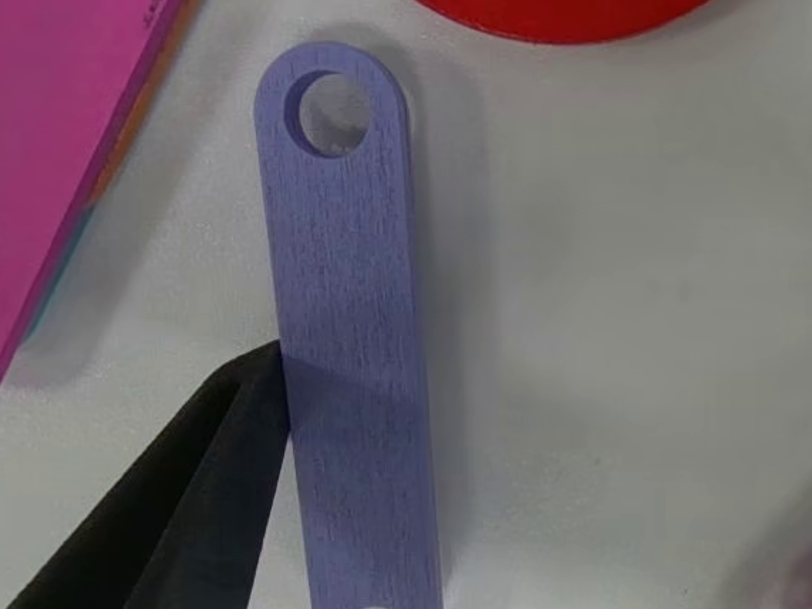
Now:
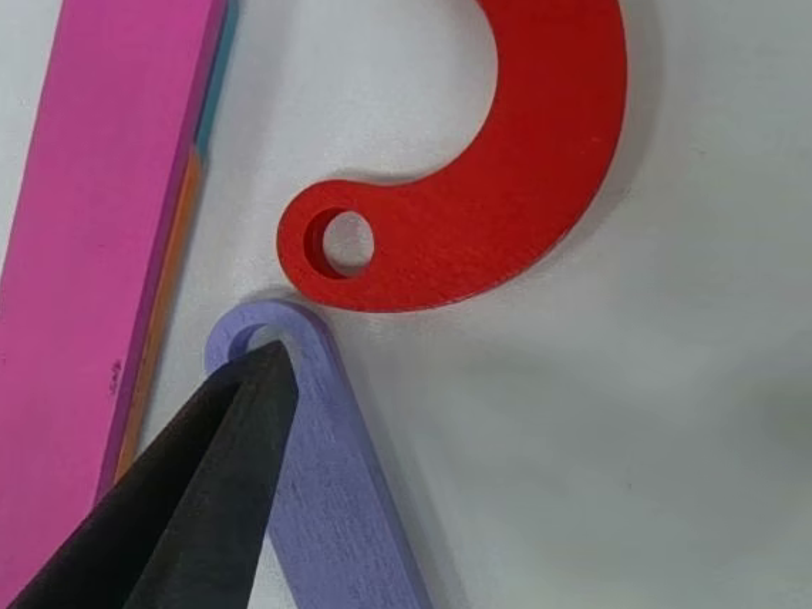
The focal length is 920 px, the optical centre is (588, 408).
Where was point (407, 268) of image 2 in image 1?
out of view
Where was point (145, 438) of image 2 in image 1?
[160, 96]
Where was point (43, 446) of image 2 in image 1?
[44, 65]
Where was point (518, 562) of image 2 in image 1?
[540, 349]
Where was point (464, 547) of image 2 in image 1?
[488, 317]
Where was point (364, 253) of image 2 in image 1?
out of view
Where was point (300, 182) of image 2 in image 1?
out of view
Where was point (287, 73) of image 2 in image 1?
out of view
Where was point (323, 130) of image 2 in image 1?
out of view
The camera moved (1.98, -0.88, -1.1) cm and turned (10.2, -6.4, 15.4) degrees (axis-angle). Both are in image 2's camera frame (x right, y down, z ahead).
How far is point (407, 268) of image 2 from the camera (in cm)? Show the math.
Same point in image 1: out of view, so can't triangulate
Estimated depth ≈ 13.1 cm
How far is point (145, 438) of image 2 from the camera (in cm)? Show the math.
Same point in image 1: (160, 96)
Lens distortion: small
Corrected for the turn = (160, 96) rotated by (-10.2, 6.4, -15.4) degrees = (249, 378)
Shift in x = 249 - 145 = 104 px
Pixels from centre = 249 - 588 = -339 px
Depth = (focal length * move right - pixels from centre * move ahead) / shift = (920 * 1.98 - (-339) * (-1.1)) / 104 = (1821.6 - 372.9) / 104 = 1448.7 / 104 = 13.9 cm
